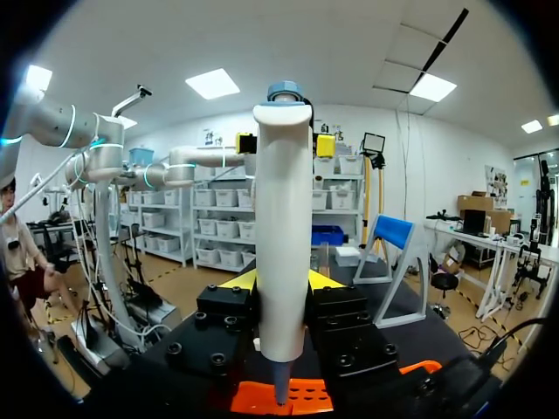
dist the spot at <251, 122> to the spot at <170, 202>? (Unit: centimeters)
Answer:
Looks like 184.9 cm.
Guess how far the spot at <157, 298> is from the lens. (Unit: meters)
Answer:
It's about 0.930 m away.
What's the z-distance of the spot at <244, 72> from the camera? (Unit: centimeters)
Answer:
It's about 184.0 cm away.
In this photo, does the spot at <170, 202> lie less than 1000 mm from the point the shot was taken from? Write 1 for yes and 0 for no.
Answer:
0
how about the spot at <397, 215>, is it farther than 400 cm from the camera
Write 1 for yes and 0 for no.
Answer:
0
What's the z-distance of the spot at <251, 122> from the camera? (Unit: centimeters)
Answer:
Around 285.0 cm.
